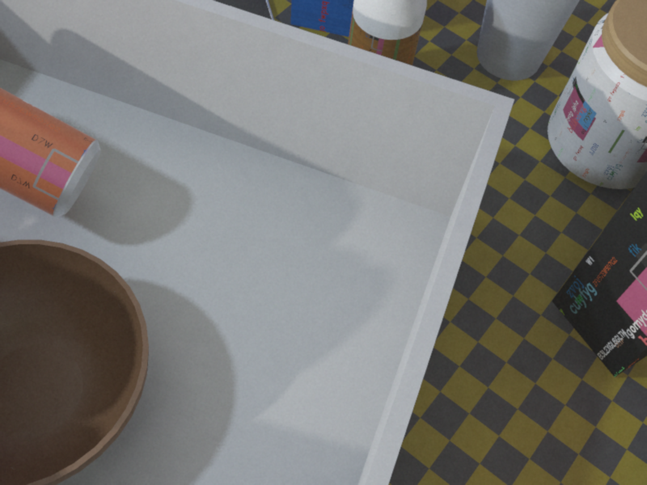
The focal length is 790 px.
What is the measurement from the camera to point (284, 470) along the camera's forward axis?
449mm

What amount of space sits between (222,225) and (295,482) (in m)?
0.174

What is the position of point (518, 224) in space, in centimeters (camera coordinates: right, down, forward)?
(13.4, -1.3, 54.7)

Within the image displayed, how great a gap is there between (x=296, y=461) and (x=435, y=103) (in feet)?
0.723

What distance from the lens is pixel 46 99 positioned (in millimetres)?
568

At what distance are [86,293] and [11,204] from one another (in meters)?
0.102

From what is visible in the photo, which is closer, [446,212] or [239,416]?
[239,416]

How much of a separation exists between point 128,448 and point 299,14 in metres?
0.349

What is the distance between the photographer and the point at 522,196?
0.559 m

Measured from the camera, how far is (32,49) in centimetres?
55.9

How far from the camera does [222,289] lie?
503 mm

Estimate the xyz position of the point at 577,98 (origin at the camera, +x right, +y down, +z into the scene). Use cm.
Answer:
(16.9, -9.6, 52.9)

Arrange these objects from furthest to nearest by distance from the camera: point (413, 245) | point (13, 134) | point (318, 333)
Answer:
point (413, 245), point (318, 333), point (13, 134)

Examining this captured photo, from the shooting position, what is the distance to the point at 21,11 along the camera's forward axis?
52.7 centimetres

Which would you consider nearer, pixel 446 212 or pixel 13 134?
pixel 13 134

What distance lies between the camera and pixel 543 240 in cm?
54.2

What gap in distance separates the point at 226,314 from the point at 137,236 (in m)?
0.081

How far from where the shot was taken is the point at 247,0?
625 millimetres

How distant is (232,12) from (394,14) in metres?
0.111

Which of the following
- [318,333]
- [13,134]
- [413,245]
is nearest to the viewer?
[13,134]

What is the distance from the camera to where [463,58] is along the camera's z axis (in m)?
0.622

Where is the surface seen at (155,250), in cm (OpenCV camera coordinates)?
(-10.8, 0.5, 51.3)

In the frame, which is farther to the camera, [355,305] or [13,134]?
[355,305]
